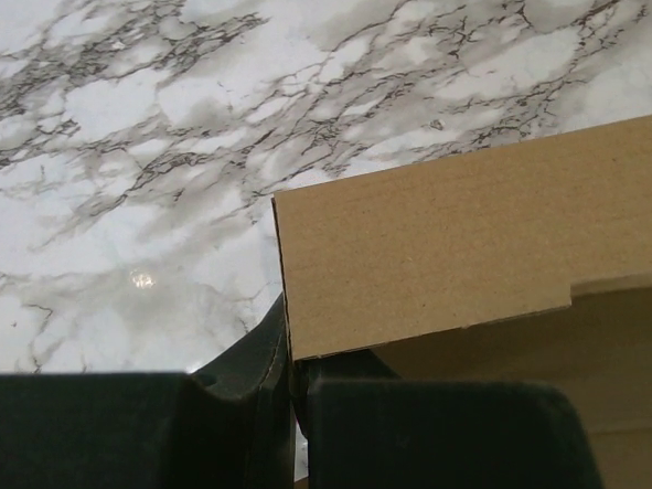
Guess how far pixel <281, 17> is from the lens. Answer: 24.4 cm
What's the distance from my viewpoint to pixel <31, 194>? Answer: 23.2 cm
how far away is pixel <130, 362> from the camera in this shot Answer: 19.5 cm
